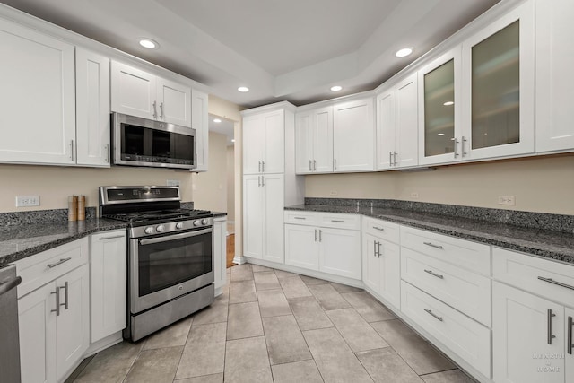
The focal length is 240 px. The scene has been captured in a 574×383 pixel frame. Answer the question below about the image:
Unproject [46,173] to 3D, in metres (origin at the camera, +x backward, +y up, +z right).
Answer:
(-2.03, 0.15, -2.04)

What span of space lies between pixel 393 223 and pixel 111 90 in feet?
9.58

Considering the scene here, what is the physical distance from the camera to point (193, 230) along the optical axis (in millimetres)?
2414

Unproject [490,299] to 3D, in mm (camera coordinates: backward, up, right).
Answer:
(-1442, -647, 1221)

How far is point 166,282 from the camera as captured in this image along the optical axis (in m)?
2.18

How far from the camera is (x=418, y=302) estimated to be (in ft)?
6.68

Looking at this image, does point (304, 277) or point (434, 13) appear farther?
point (304, 277)

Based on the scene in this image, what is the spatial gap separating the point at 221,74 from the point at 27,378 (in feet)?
9.65

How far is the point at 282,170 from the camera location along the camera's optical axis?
360 centimetres

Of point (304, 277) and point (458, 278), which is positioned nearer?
point (458, 278)

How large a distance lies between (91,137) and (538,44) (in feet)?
10.8

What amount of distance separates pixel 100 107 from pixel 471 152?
3137 mm

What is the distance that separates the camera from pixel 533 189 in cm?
179

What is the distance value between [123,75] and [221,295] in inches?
98.9

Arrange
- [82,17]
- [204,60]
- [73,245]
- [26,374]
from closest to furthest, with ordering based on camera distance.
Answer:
[26,374]
[73,245]
[82,17]
[204,60]

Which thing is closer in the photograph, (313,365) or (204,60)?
(313,365)

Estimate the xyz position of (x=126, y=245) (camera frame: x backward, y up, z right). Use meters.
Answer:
(-1.98, -0.44, -1.32)

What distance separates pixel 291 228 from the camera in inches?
139

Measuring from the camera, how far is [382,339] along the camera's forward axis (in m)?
2.01

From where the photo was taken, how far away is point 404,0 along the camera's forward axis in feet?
6.85

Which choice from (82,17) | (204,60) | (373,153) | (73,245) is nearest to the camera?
(73,245)

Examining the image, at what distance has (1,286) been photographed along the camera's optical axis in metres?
1.02

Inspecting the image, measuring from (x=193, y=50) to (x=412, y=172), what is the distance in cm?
289
